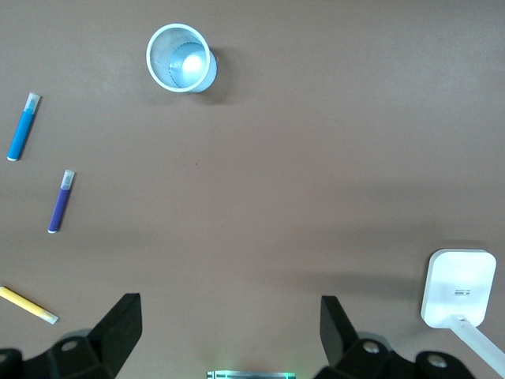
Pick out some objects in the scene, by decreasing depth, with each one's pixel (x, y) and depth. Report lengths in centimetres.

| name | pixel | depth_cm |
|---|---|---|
| yellow marker | [19, 301] | 63.0 |
| white desk lamp | [458, 288] | 58.2 |
| purple marker | [61, 200] | 57.4 |
| blue marker | [18, 141] | 54.6 |
| light blue cup | [179, 58] | 50.9 |

